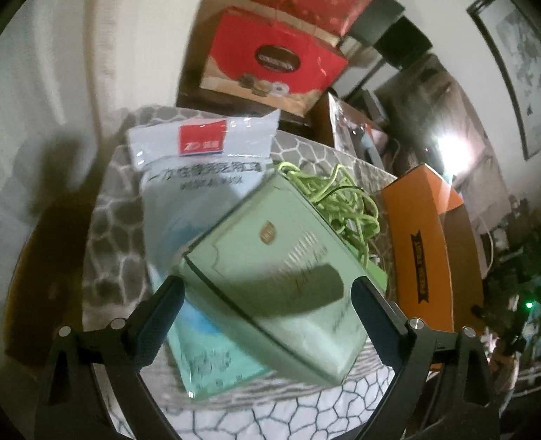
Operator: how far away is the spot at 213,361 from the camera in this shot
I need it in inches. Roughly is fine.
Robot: The camera is 6 inches from the spot at 213,361.
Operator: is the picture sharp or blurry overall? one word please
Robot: blurry
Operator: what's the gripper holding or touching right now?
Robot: a pale green box
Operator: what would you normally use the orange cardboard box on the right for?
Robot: it's normally used for storing or packing things.
